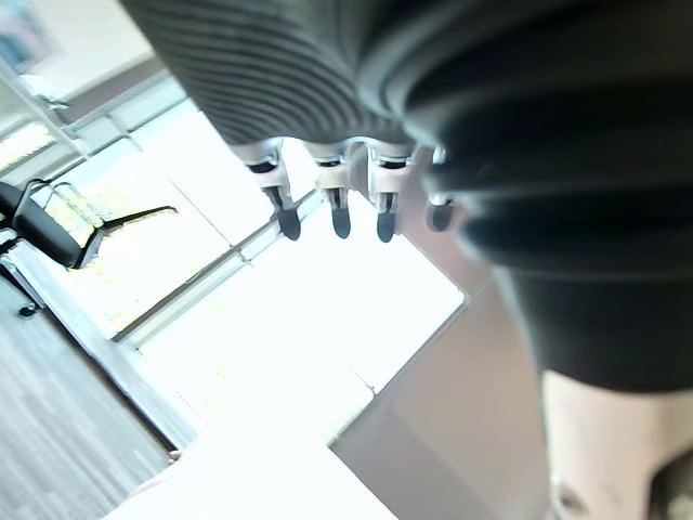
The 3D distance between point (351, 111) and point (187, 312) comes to 85.1 in.
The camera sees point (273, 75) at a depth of 2.9 in.
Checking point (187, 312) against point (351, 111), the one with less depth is point (351, 111).
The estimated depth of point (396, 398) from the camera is 75.0 in.
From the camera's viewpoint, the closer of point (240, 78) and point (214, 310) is point (240, 78).
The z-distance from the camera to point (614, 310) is 2.4 in.
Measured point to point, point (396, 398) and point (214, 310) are 47.4 in apart.
